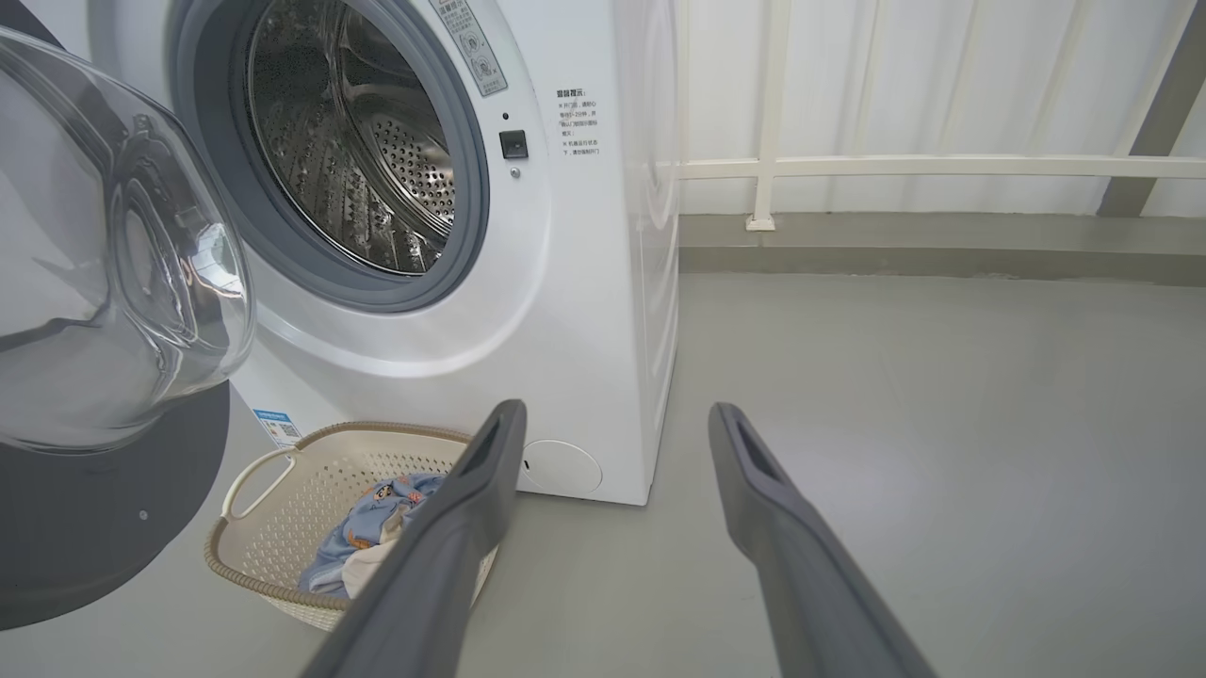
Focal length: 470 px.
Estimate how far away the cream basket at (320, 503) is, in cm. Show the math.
Real span ≈ 21.9 cm
Endpoints: (255, 591), (382, 422)
Apparent span = √((382 − 255)² + (591 − 422)²) = 211 px
Depth = focal length × real span ÷ apparent span = 470 × 21.9 ÷ 211 = 48.8 cm
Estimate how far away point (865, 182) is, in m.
1.152
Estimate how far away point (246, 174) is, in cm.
47.4
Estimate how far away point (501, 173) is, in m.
0.390
